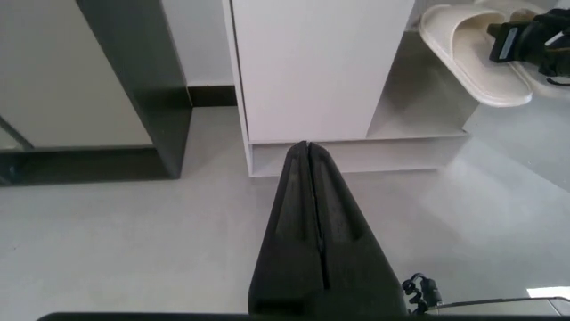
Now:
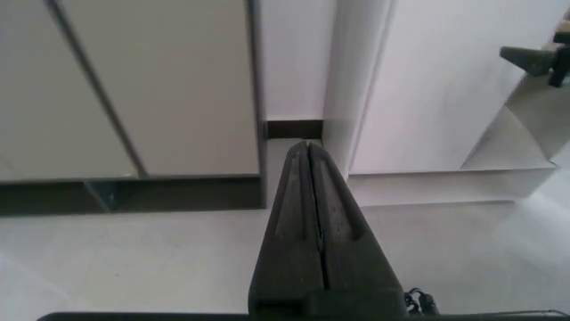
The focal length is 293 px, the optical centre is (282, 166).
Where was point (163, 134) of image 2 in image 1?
[28, 104]
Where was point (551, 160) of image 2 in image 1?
[463, 127]
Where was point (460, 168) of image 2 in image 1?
[367, 136]
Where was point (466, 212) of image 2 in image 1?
[385, 182]
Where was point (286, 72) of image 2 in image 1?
[194, 34]
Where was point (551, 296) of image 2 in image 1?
[449, 263]
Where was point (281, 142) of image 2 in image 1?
[207, 110]
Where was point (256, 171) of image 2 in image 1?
[150, 142]
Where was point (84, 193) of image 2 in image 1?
out of view
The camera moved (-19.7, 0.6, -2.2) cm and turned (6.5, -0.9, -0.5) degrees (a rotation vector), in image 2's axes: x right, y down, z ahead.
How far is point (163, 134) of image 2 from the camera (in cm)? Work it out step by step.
Match in image 1: (28, 104)
Lens distortion: small
With the camera's turn undone = (28, 104) rotated by (-6.5, 0.9, 0.5) degrees = (41, 137)
Shift in x = 41 - 163 = -122 px
Pixels from centre = 41 - 282 = -241 px
Depth = (focal length · move right - pixels from centre · move ahead) / shift = (293 · (-19.7) - (-241) · (-2.2)) / (-122) = (-5772.1 - 530.2) / (-122) = -6302.3 / (-122) = 51.7 cm
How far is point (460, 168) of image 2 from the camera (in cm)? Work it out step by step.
Match in image 1: (367, 136)
Lens distortion: small
With the camera's turn undone = (367, 136) rotated by (-6.5, 0.9, 0.5) degrees = (372, 170)
Shift in x = 372 - 460 = -88 px
Pixels from centre = 372 - 282 = 90 px
Depth = (focal length · move right - pixels from centre · move ahead) / shift = (293 · (-19.7) - 90 · (-2.2)) / (-88) = (-5772.1 - (-198)) / (-88) = -5574.1 / (-88) = 63.3 cm
